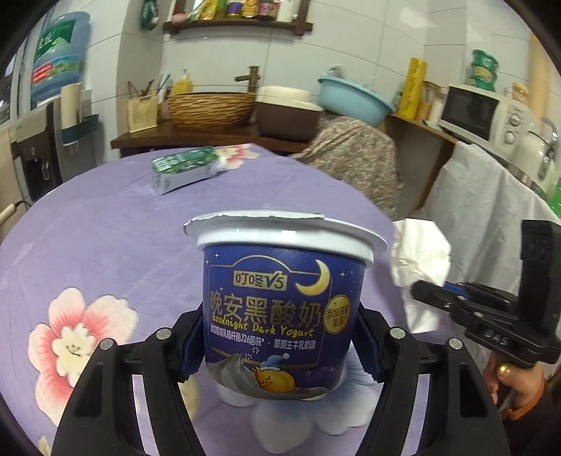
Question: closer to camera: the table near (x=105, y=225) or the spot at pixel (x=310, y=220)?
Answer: The spot at pixel (x=310, y=220) is closest.

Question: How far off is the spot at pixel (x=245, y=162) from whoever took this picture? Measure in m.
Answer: Its depth is about 0.413 meters.

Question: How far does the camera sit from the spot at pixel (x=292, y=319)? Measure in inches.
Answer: I'd say 2.6 inches.

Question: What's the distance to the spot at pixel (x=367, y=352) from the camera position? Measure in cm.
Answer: I'd estimate 7.5 centimeters.

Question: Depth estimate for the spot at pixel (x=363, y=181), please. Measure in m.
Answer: About 0.774 meters from the camera.

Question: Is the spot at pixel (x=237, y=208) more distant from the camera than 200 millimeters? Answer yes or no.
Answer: Yes

